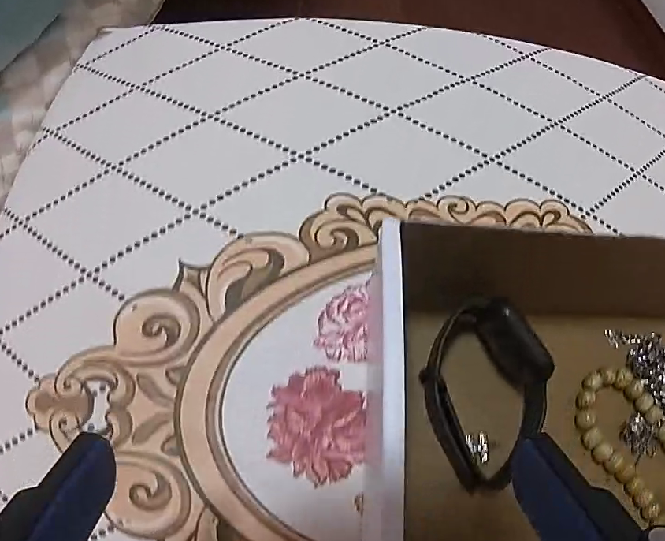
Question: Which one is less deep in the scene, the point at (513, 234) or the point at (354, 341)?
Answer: The point at (513, 234)

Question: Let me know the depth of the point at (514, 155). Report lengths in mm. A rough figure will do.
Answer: 260mm

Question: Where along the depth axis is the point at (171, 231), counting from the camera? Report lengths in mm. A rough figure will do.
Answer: 232mm

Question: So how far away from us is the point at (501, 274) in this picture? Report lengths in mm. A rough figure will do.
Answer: 179mm

